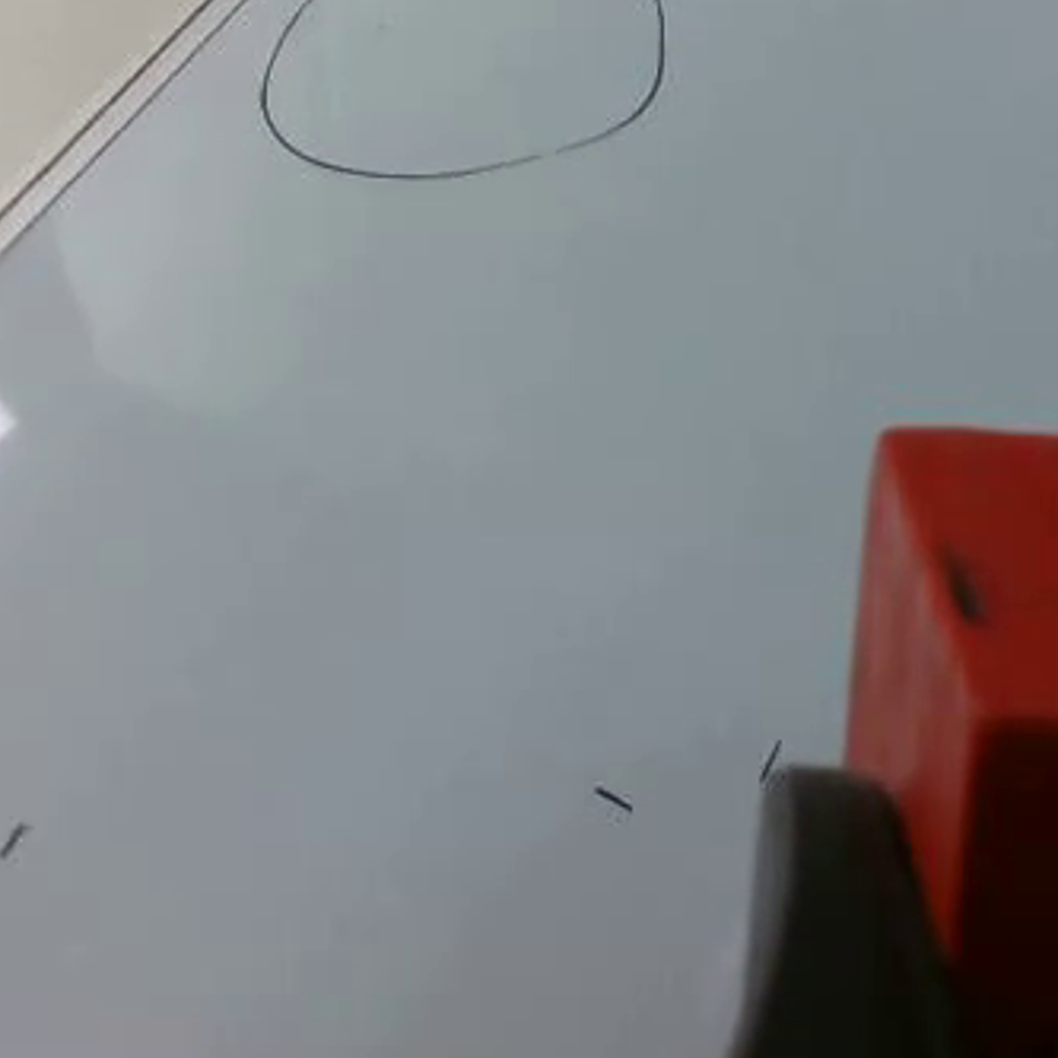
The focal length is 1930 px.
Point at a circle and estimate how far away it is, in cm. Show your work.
Pixel: (465, 46)
Endpoints: (274, 47), (665, 47)
Size in the image = 665 - 274 = 391 px
Real size ≈ 13.0 cm
Depth = focal length × real size / size in the image = 1930 × 13.0 / 391 = 64.2 cm
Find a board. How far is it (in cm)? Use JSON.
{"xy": [497, 465], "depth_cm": 54.7}
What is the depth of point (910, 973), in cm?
9.2
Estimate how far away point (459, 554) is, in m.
0.531
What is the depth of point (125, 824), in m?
0.488
